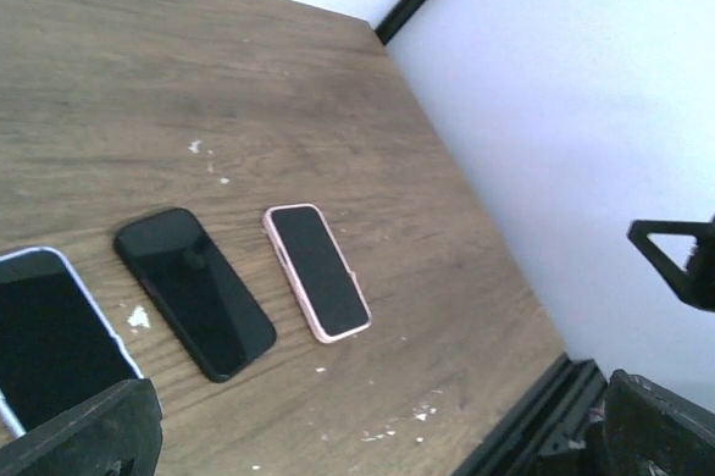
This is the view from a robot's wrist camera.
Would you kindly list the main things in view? Three dark-screened, phone-like devices lie on a table, with dark gripper fingers at the bottom edges, a pale wall and a black object on the right.
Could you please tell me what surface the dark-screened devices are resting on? They are resting on a worn brown table with a wood-grain surface.
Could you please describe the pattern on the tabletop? Brown wood grain with small pale chips
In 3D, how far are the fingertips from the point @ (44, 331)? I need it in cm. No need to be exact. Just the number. 31
